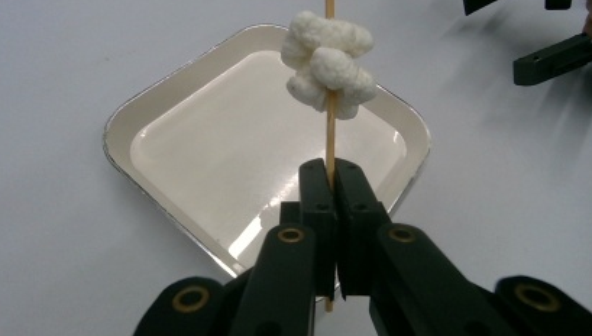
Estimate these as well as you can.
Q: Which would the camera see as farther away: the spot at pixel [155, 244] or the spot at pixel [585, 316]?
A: the spot at pixel [155, 244]
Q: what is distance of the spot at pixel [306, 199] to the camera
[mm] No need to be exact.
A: approximately 84 mm
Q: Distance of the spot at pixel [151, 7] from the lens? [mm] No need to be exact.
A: approximately 243 mm
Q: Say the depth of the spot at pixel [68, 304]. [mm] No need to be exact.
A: approximately 139 mm
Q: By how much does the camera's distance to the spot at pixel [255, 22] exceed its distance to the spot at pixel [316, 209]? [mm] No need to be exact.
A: approximately 174 mm
